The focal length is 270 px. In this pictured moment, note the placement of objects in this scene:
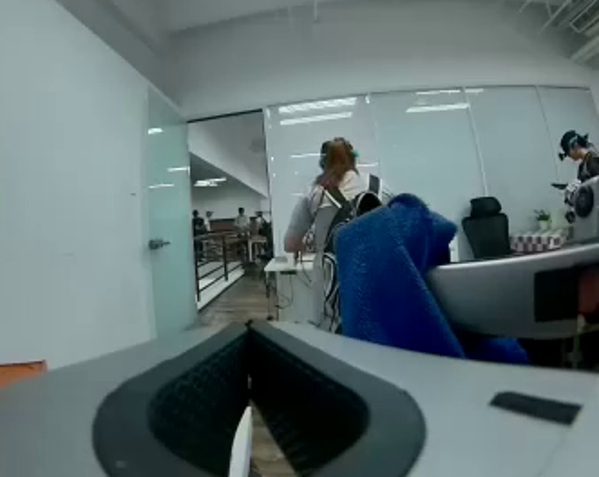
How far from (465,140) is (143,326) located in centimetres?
343.0

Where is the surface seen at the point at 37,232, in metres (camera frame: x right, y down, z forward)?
(-1.261, 0.026, 0.975)

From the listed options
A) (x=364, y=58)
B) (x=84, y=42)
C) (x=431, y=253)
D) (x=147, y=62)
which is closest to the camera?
(x=431, y=253)

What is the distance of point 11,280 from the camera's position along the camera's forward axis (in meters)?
0.832

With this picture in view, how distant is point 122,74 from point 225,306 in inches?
117.10

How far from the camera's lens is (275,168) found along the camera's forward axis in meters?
2.768

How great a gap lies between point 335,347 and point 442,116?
3182 mm

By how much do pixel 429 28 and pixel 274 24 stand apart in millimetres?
1660

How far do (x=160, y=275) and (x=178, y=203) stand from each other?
74.9 centimetres

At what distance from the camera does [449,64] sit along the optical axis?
2421 mm

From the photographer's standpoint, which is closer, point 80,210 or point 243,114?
point 80,210

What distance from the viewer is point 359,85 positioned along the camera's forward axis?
2.526m

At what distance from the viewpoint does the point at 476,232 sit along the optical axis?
2.521 metres

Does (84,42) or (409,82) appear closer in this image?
(84,42)

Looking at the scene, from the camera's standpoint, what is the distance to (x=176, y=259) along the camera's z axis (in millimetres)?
2404

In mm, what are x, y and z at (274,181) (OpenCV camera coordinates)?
(-251, -582, 2779)

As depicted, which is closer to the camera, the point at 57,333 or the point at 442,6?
the point at 57,333

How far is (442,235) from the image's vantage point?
0.129 m

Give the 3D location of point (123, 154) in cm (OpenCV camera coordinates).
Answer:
(-127.5, -58.9, 167.1)

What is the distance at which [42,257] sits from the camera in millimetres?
1012

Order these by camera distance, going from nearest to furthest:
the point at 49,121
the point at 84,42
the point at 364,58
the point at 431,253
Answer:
the point at 431,253 < the point at 49,121 < the point at 84,42 < the point at 364,58

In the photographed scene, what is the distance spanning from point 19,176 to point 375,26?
127.33 inches

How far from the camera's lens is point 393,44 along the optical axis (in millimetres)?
2382
